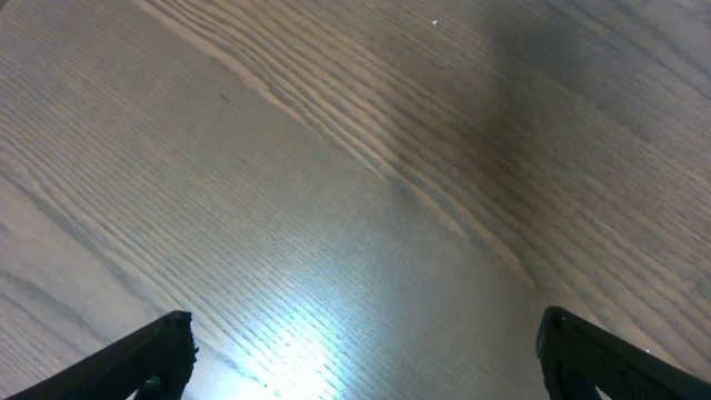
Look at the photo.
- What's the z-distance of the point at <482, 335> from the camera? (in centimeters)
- 27.3 cm
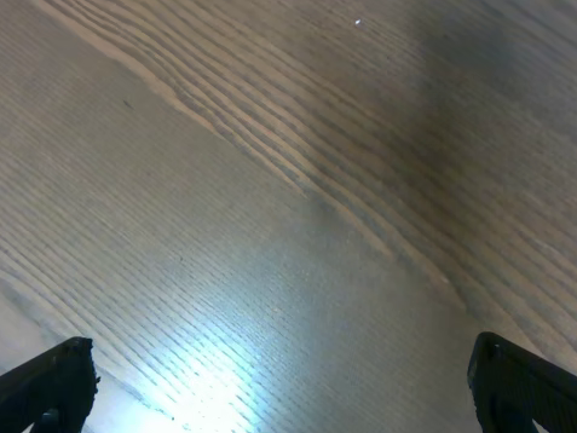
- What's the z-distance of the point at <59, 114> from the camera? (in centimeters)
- 29.1 cm
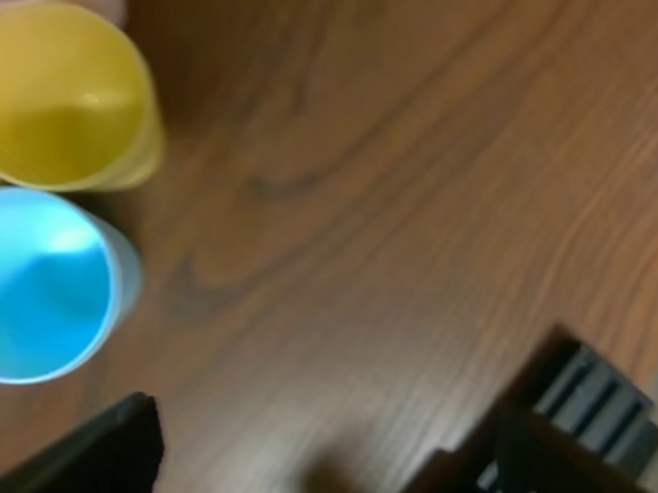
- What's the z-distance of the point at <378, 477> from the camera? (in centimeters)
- 29.9 cm
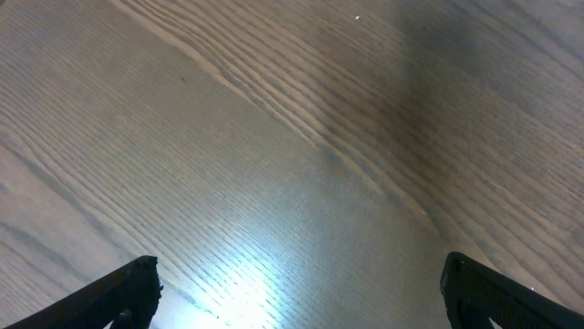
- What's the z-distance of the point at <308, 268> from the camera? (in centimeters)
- 27.7 cm
